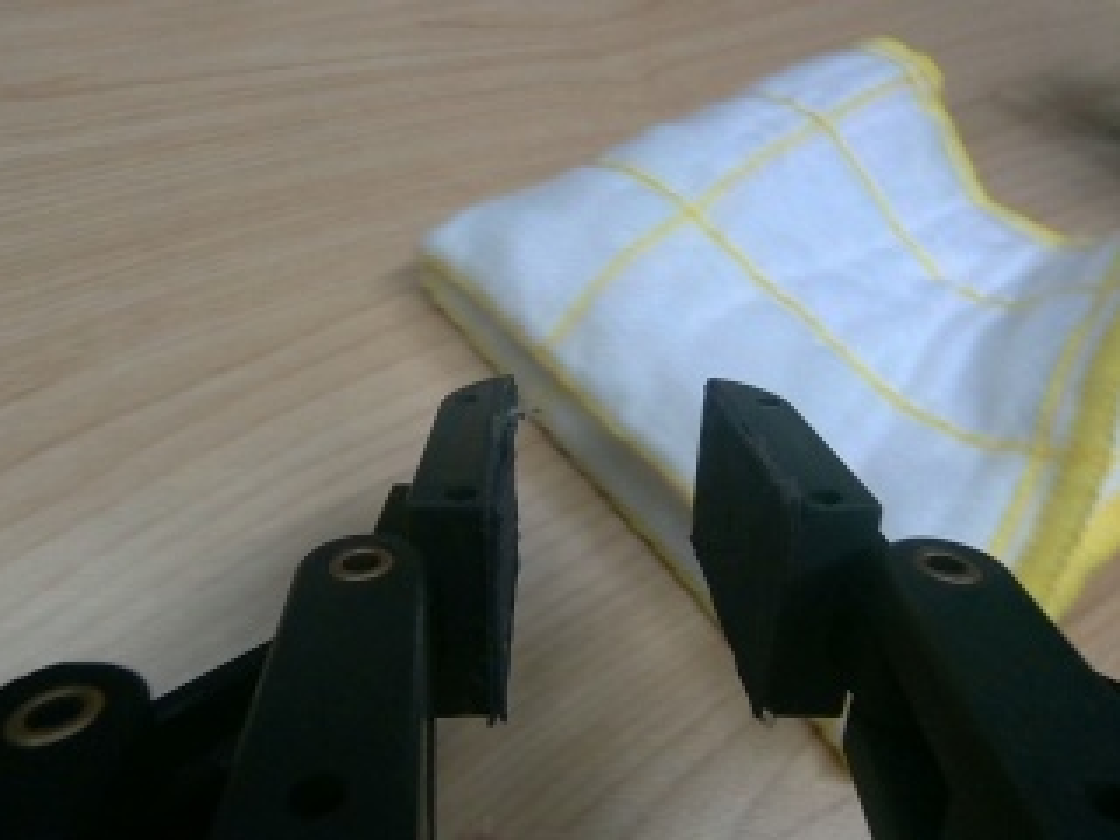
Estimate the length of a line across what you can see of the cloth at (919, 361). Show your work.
Real size ~ 12.0 cm
Opposite edges: (699, 114), (1097, 561)
Size in pixels = sqrt((1097 - 699)**2 + (561 - 114)**2) = 599 px
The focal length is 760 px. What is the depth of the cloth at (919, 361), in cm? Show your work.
Depth = focal length * real size / size in pixels = 760 * 12.0 / 599 = 15.2 cm
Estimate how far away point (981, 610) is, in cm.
6.4
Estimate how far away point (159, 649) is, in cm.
12.1
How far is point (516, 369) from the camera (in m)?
0.158
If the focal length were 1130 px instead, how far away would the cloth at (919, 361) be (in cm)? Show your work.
Depth = focal length * real size / size in pixels = 1130 * 12.0 / 599 = 22.6 cm
